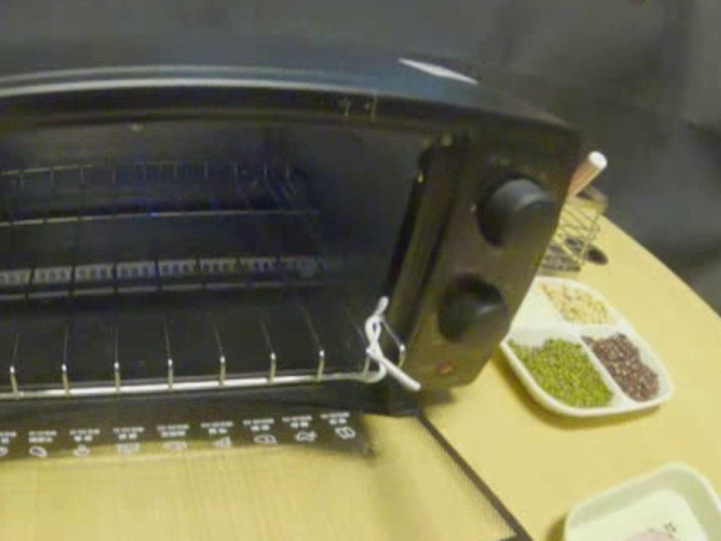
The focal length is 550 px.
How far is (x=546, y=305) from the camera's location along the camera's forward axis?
0.430 metres

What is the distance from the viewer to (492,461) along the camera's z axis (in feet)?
0.941

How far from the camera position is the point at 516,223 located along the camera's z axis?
23.8 cm

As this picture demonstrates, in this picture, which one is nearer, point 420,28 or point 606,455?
point 606,455

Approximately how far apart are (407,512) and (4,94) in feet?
0.848

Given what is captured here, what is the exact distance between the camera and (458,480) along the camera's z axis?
25.9 cm

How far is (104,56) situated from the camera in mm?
201

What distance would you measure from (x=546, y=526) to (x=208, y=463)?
0.188 meters

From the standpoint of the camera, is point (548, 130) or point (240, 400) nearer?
point (548, 130)

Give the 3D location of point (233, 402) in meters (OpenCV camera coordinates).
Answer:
(-0.064, 0.077, 0.266)

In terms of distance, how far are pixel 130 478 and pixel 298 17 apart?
1.597 feet

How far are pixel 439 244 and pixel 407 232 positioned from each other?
0.052 feet

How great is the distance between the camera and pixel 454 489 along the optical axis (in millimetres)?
254

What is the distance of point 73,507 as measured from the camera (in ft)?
0.629

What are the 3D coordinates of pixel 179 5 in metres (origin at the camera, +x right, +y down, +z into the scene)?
(-0.137, -0.288, 0.439)

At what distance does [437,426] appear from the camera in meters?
0.300

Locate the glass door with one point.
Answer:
(155,526)

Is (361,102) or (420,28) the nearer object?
(361,102)

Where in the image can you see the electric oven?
(164, 228)
